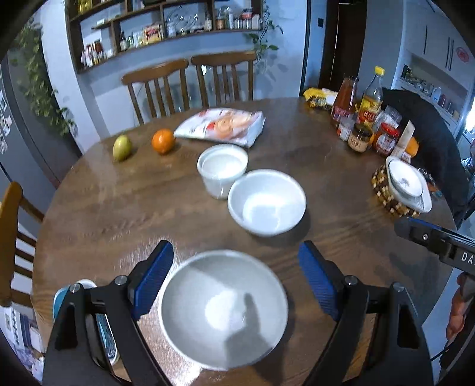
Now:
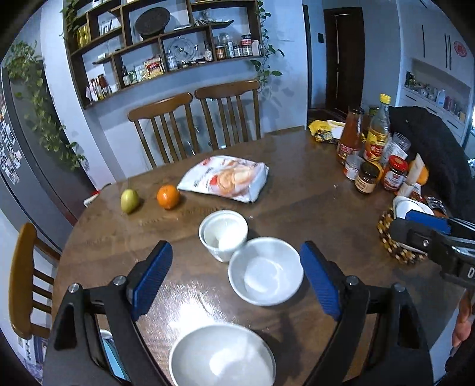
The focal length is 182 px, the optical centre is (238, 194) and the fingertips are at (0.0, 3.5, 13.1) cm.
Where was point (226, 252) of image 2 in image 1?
[225, 182]
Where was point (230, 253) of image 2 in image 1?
[230, 184]
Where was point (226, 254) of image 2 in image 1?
[225, 185]
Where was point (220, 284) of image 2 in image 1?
[216, 219]
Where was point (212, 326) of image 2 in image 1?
[209, 258]
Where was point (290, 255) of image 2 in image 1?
[289, 187]
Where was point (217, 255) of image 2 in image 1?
[214, 188]
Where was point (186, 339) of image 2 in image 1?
[180, 275]
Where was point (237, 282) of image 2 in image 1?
[236, 210]
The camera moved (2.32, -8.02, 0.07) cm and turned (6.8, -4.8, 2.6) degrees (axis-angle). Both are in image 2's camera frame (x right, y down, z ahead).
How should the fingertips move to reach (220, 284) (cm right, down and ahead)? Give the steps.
Same point in image 1: (216, 219)
Lens distortion: too large to triangulate
Depth ≈ 29.6 cm
Right of the camera ≈ -3.2 cm
Down from the camera ≈ 16.1 cm
Offset = (right, down, depth) - fingertips = (-3.2, 16.1, 29.6) - (0.0, 3.5, 13.1) = (-3.2, 12.6, 16.5) cm
Is that point where the fingertips would close? no
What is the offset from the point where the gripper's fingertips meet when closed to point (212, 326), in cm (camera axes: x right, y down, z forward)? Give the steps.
Same point in image 1: (209, 258)
Lens distortion: too large to triangulate
Depth ≈ 19.9 cm
Right of the camera ≈ -3.6 cm
Down from the camera ≈ 18.1 cm
Offset = (right, down, depth) - fingertips = (-3.6, 18.1, 19.9) - (0.0, 3.5, 13.1) = (-3.6, 14.6, 6.8) cm
Is that point where the fingertips would close? no
